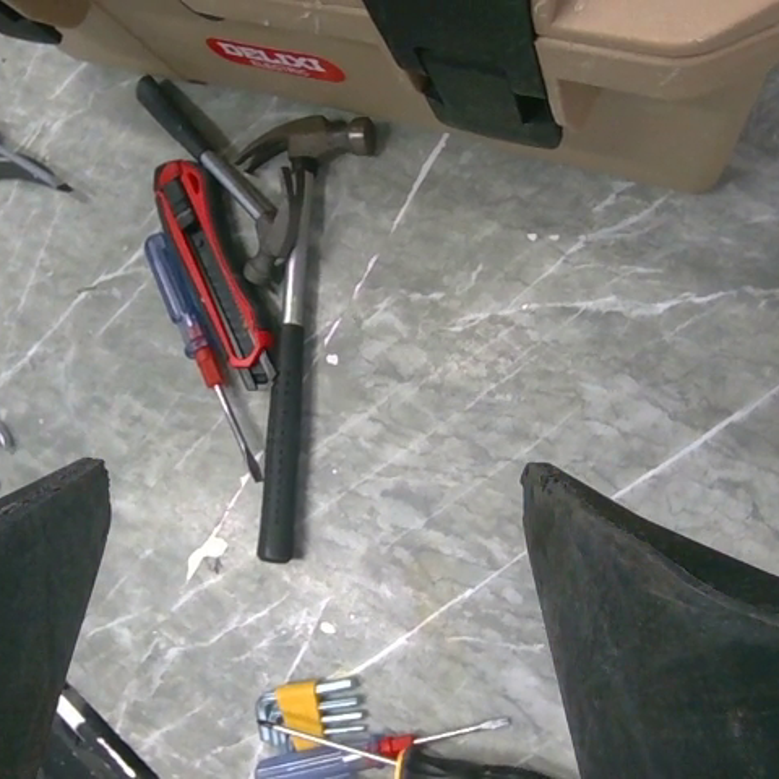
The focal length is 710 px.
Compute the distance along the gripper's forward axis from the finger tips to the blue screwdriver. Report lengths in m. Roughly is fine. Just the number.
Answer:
0.24
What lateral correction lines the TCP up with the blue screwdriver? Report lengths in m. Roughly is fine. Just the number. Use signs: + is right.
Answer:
-0.09
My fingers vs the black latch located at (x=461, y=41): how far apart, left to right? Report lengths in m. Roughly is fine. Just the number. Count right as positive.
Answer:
+0.04
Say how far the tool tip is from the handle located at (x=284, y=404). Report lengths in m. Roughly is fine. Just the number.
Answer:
0.23
